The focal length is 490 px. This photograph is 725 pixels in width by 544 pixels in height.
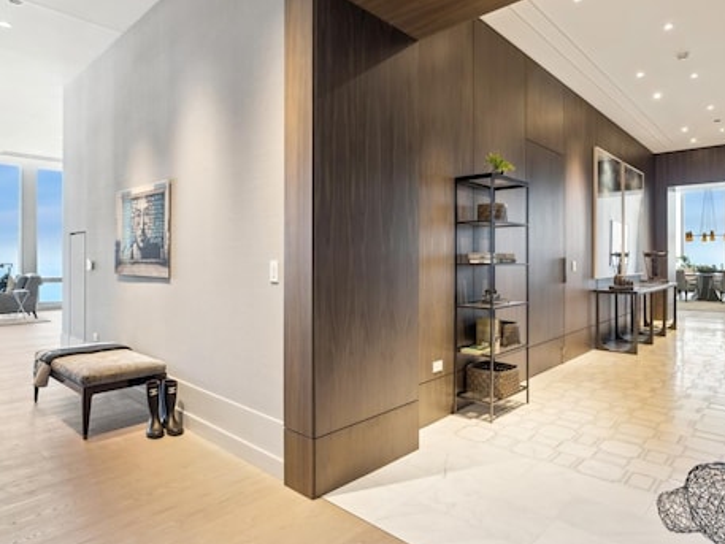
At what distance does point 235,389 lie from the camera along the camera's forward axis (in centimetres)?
328

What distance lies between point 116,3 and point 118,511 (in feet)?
13.3

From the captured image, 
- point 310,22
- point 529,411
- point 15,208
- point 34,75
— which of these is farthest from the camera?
point 15,208

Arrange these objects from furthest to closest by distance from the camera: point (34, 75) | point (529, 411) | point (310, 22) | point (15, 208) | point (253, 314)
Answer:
point (15, 208) > point (34, 75) > point (529, 411) > point (253, 314) > point (310, 22)

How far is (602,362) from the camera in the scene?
5.84 meters

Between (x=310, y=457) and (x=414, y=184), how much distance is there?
5.85 feet

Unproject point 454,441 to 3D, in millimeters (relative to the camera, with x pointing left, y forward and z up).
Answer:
(-647, 3397, -1180)

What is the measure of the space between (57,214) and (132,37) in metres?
10.4

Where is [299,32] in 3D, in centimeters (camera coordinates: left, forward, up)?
(35, 269, 134)

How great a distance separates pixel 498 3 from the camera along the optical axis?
2.77m

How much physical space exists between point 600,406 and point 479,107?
2822 mm

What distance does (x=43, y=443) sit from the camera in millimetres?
3455

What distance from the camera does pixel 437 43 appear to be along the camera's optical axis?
377cm

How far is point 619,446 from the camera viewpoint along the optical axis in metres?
3.26

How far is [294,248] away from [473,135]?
7.50 feet

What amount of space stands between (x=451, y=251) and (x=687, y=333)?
255 inches

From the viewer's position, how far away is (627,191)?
7.81 m

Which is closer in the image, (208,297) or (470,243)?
(208,297)

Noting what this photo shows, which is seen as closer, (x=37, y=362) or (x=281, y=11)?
(x=281, y=11)

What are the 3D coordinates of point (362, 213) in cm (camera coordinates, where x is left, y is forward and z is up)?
(0, 285, 35)

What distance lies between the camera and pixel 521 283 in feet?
16.2

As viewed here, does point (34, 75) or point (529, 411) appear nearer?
point (529, 411)

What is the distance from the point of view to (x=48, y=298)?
507 inches
